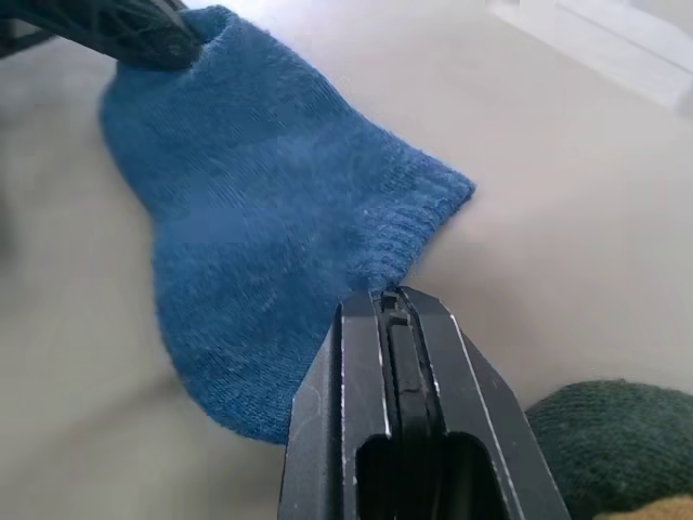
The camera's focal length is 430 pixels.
viewer distance to point x=257, y=210 = 11.8 centimeters
viewer distance to point x=274, y=52 = 14.5 centimeters
viewer distance to point x=655, y=26 = 20.4 centimeters
viewer distance to point x=562, y=420 = 8.2 centimeters
viewer distance to point x=470, y=452 = 5.7 centimeters
viewer distance to point x=44, y=184 = 15.2 centimeters
